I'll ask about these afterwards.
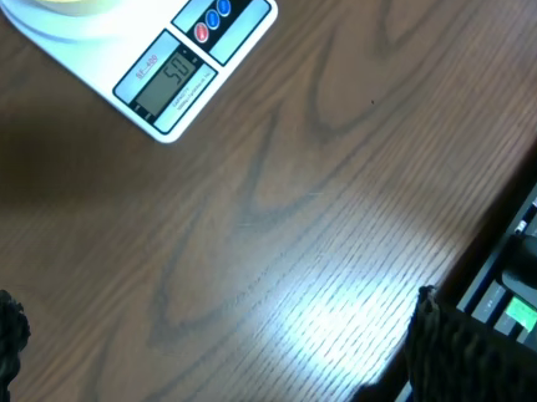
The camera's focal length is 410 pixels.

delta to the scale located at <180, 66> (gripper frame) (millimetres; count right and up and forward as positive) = [-32, 10, 259]
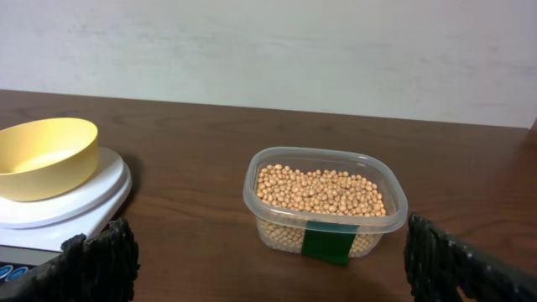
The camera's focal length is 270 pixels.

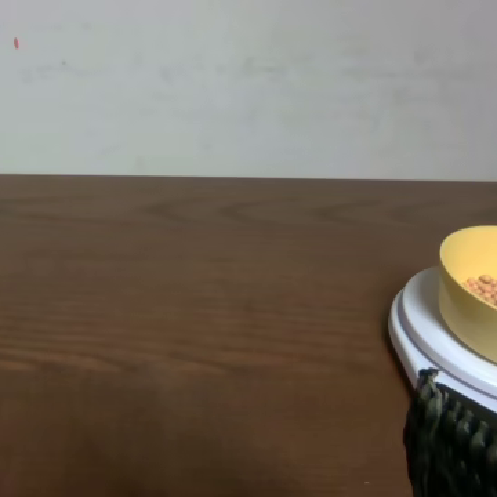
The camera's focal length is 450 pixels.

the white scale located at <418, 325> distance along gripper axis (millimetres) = 174
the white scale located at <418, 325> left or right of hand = right
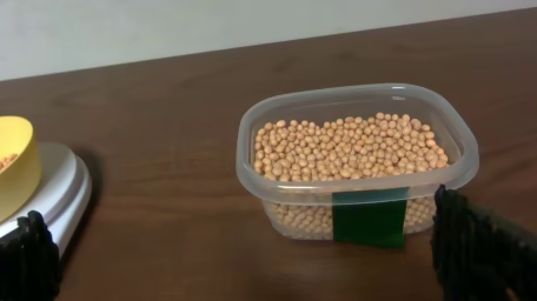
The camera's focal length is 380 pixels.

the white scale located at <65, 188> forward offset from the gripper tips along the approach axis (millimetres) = 201
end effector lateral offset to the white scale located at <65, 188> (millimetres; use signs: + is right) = -147
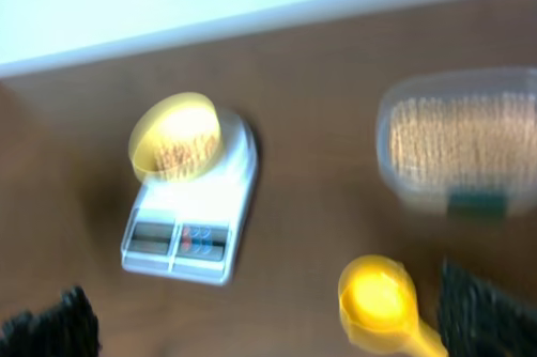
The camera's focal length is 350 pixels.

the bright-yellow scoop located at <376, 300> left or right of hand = right
